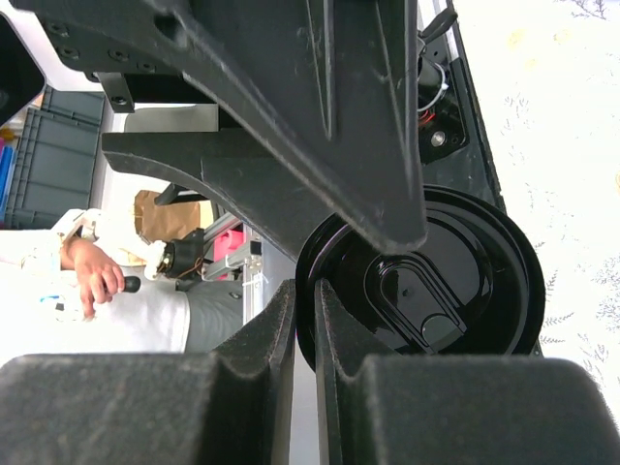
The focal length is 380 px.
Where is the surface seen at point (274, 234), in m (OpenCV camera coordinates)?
(-0.015, -0.001, 0.163)

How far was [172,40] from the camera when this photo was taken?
0.091 m

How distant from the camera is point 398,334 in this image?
0.151 metres

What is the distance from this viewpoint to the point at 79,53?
127 mm

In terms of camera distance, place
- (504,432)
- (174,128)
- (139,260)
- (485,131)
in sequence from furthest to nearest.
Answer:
1. (139,260)
2. (485,131)
3. (174,128)
4. (504,432)

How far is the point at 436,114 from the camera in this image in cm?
50.3

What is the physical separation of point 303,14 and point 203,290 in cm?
102.3

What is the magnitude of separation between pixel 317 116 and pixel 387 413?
0.081 m

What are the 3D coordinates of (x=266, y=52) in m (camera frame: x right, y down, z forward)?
(-0.011, -0.048, 0.099)

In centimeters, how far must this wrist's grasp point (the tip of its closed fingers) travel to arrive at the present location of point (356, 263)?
2.2

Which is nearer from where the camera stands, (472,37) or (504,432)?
(504,432)

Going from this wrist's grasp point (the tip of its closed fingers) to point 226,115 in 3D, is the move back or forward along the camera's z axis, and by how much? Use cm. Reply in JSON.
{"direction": "forward", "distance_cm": 2.5}

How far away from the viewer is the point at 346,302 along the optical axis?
0.151 m

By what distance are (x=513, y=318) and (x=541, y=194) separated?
31.0 centimetres

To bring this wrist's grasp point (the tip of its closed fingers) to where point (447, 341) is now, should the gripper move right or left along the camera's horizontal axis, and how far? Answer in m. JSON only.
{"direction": "right", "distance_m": 0.055}

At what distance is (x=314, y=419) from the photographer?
1.986ft

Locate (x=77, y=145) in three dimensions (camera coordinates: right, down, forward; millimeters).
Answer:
(-1266, -496, 2054)

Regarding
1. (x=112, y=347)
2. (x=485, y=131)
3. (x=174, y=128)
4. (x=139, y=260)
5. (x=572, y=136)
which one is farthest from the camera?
(x=139, y=260)

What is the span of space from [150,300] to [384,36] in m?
0.989

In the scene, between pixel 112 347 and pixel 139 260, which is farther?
pixel 139 260

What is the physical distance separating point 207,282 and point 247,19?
3.317ft

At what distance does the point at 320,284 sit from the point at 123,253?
1012 millimetres

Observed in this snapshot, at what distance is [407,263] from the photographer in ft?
0.489

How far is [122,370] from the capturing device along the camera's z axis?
0.106 feet

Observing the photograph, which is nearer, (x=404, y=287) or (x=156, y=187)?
(x=404, y=287)

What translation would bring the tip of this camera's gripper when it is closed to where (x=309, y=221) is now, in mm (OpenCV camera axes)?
(1, -26, 19)

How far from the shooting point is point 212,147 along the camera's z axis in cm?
16.9
